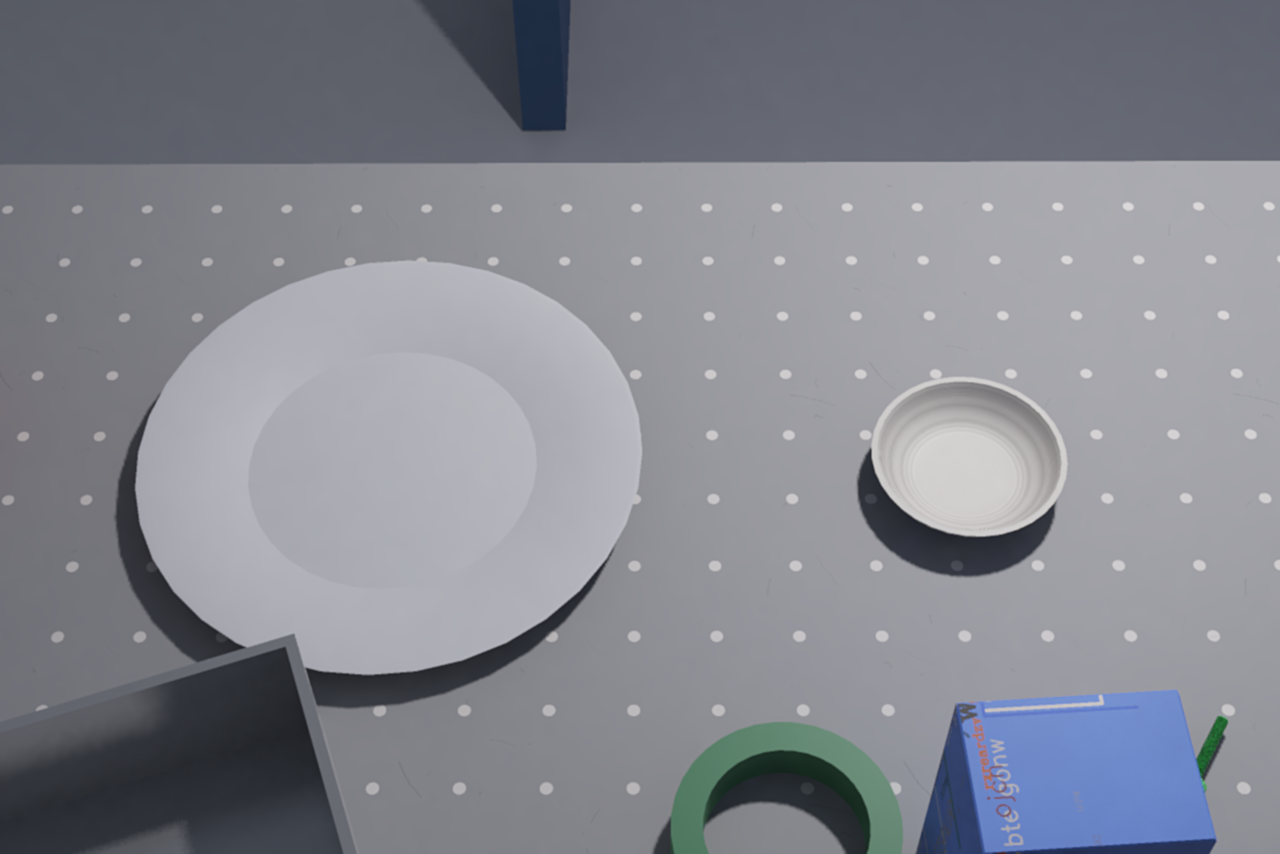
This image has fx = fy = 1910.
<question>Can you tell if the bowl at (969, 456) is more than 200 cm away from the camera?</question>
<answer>no</answer>
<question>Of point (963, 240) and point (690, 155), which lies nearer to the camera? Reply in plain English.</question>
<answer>The nearer one is point (963, 240).</answer>
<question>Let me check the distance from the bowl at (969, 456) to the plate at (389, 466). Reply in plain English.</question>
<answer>Close to 30.6 cm.</answer>
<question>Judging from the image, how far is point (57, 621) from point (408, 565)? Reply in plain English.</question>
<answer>Approximately 17.7 cm.</answer>
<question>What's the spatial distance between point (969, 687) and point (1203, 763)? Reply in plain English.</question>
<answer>Roughly 11.4 cm in a straight line.</answer>
